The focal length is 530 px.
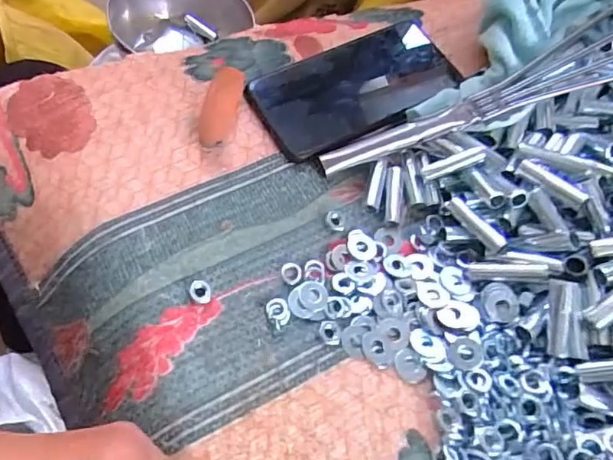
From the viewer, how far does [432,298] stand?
359mm

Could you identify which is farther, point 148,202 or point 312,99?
point 312,99

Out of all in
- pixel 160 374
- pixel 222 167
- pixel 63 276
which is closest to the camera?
pixel 160 374

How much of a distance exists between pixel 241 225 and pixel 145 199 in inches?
2.66

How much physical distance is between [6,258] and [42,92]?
0.13 m

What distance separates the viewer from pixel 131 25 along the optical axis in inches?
19.74

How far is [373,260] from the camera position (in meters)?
0.36

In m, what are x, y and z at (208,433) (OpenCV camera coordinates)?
(-0.055, 0.108, 0.294)

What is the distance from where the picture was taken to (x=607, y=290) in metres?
0.35

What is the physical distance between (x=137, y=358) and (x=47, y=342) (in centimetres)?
8.6

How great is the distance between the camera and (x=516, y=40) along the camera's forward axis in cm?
41.8

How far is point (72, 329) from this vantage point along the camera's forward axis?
331 mm

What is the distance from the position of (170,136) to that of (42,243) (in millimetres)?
117

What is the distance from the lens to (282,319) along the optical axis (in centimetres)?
33.1

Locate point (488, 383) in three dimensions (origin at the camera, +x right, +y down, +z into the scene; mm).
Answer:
(98, 84, 336)

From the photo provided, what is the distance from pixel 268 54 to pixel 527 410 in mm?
299

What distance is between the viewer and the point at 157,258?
328mm

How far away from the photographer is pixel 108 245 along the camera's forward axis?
322 mm

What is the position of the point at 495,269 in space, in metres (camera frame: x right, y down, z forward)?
(0.114, 0.022, 0.363)

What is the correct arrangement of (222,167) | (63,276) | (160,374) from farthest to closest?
(222,167) → (63,276) → (160,374)

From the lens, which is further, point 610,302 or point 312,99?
point 312,99

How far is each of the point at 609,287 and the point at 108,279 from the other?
296 mm

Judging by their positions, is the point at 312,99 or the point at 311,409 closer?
the point at 311,409
